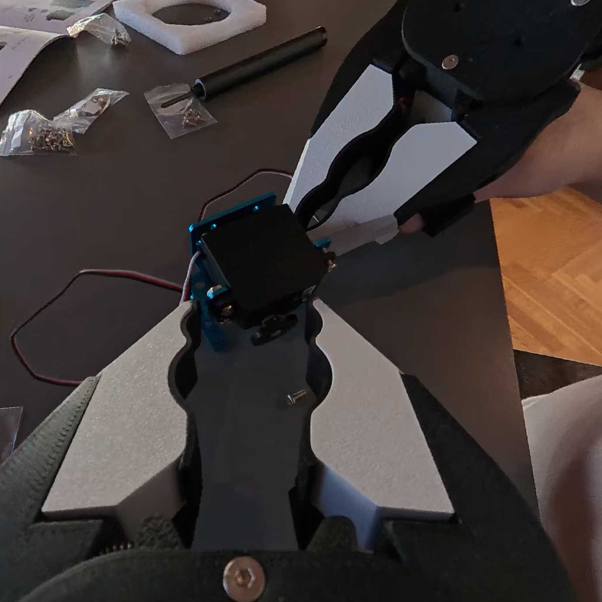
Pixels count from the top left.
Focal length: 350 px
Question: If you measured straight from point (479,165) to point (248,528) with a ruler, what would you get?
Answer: 6.9 inches

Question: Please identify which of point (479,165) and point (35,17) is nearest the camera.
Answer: point (479,165)

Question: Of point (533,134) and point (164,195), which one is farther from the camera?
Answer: point (164,195)

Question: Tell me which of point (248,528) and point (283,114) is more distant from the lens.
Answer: point (283,114)

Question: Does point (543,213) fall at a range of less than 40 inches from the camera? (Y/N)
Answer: N

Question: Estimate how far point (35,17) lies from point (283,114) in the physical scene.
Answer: 12.1 inches

